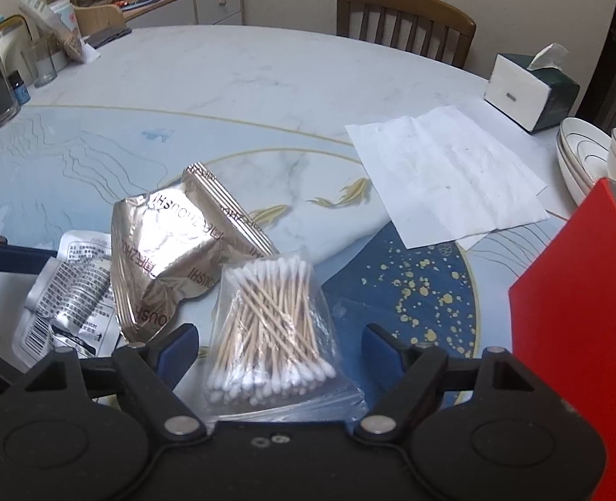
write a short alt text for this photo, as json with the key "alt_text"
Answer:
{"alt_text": "a robot gripper facing a clear bag of cotton swabs and a shiny foil packet on a round marble-patterned table"}
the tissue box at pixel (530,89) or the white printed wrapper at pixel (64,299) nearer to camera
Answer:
Looks like the white printed wrapper.
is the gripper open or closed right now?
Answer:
the gripper is open, with a gap between its two fingers.
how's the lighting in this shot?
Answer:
fairly even indoor light
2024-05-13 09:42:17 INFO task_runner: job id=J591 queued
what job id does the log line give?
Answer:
the log line gives the job id as J591.
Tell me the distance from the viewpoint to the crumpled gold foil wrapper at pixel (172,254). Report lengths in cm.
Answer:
Close to 16.2 centimetres.
